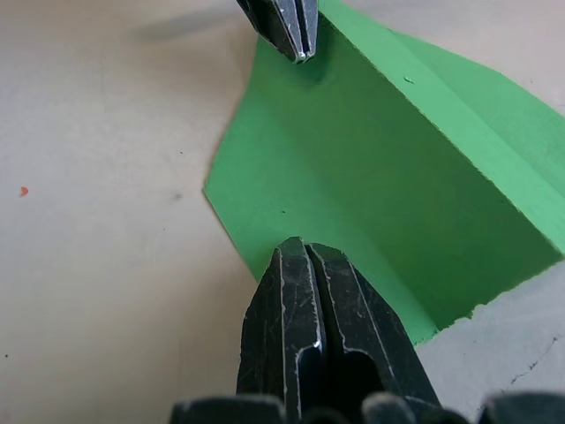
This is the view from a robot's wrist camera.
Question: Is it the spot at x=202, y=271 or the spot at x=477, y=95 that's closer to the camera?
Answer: spot at x=202, y=271

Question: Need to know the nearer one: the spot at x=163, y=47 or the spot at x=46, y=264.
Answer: spot at x=46, y=264

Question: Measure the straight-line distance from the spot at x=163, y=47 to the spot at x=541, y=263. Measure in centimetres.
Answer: 15.6

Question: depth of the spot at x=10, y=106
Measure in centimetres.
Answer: 13.4

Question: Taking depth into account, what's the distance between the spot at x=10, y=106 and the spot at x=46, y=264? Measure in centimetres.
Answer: 7.3

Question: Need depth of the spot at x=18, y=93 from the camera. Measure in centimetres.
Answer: 13.7

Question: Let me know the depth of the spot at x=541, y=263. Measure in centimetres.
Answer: 7.4

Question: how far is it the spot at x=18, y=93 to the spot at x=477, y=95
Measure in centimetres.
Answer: 18.3

